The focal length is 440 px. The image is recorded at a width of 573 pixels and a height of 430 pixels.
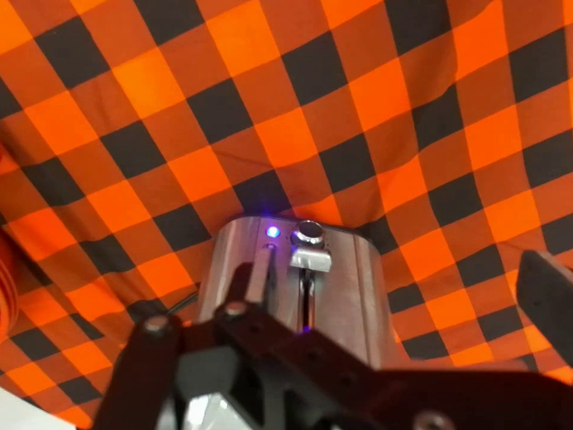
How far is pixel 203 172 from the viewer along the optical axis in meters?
0.364

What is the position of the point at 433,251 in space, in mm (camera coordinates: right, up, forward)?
(135, -34, 395)

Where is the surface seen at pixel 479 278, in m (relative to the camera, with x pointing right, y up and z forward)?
(0.185, -0.061, 0.409)

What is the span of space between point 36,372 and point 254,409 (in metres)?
0.496

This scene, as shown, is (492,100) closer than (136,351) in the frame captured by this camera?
No

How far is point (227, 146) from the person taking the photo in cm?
35.1

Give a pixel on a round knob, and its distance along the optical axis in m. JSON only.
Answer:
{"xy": [308, 232], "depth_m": 0.335}

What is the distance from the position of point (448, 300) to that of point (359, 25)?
0.890ft

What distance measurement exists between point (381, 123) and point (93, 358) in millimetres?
394

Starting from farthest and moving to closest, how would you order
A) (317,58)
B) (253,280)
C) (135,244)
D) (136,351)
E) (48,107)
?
1. (135,244)
2. (48,107)
3. (317,58)
4. (253,280)
5. (136,351)

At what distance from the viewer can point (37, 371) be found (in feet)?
1.657

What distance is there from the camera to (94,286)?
0.422m

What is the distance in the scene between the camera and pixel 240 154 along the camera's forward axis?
35.4 centimetres

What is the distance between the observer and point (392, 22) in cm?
29.9

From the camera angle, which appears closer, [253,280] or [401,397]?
[401,397]

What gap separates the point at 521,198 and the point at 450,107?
0.357ft

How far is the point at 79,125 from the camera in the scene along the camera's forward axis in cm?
35.1

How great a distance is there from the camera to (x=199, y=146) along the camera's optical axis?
353 millimetres

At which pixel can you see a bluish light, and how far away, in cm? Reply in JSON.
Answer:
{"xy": [271, 232], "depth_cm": 34.5}
